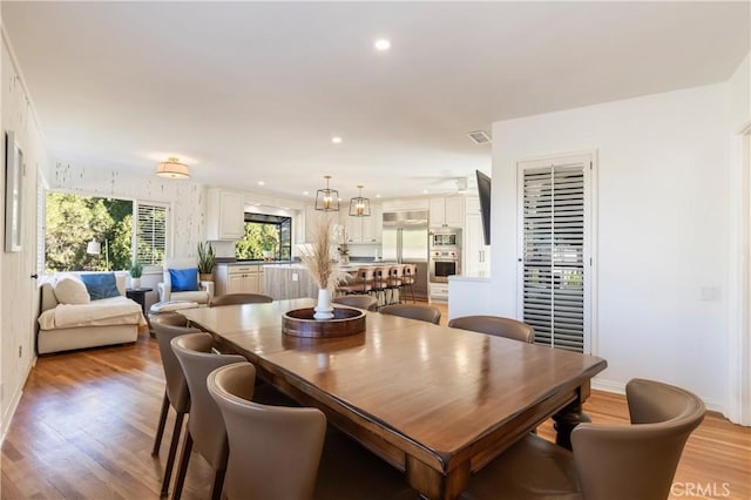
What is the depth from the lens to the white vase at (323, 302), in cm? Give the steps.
Opposite edges: (322, 288), (323, 320)
Actual span across the view ~ 18.1 cm
Span in pixels = sqrt((323 - 322)**2 + (320 - 288)**2) = 32 px
Focal length ~ 370 px
Depth = focal length * actual span / span in pixels = 370 * 18.1 / 32 = 209.3 cm
